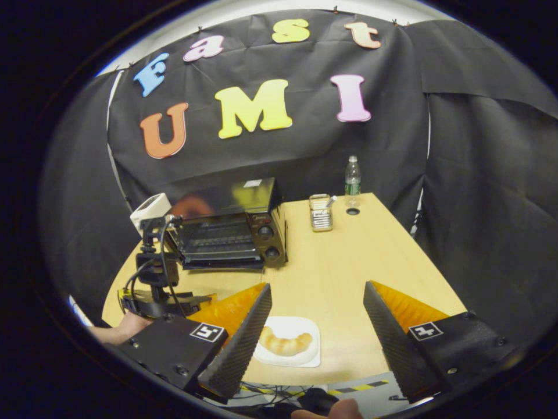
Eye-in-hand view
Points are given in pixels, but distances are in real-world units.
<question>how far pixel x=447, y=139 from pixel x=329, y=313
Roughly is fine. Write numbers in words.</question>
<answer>one thousand forty-four millimetres</answer>
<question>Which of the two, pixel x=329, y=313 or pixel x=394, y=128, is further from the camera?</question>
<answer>pixel x=394, y=128</answer>
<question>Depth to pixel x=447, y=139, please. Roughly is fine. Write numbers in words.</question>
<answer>five hundred ninety-nine millimetres</answer>
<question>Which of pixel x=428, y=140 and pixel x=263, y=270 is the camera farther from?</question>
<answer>pixel x=428, y=140</answer>
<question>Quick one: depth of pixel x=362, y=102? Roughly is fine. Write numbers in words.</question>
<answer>seven hundred twenty-one millimetres</answer>
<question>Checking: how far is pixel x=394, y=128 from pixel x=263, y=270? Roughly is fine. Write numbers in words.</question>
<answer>nine hundred seventy-eight millimetres</answer>
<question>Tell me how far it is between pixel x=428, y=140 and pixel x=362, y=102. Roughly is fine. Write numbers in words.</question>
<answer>four hundred eighty-one millimetres</answer>
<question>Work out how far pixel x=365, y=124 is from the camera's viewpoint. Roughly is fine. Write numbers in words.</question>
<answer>seven hundred seventy-seven millimetres</answer>
